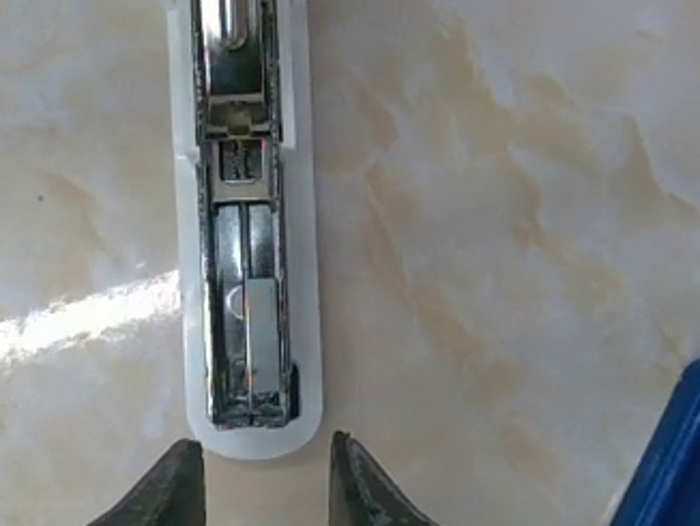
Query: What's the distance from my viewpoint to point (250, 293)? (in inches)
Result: 6.5 inches
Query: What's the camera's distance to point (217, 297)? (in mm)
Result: 166 millimeters
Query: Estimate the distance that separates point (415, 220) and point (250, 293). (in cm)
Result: 4.7 centimeters
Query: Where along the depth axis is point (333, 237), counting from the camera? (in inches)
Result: 7.5 inches
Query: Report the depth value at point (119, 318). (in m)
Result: 0.186 meters
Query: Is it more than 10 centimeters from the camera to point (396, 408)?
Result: Yes
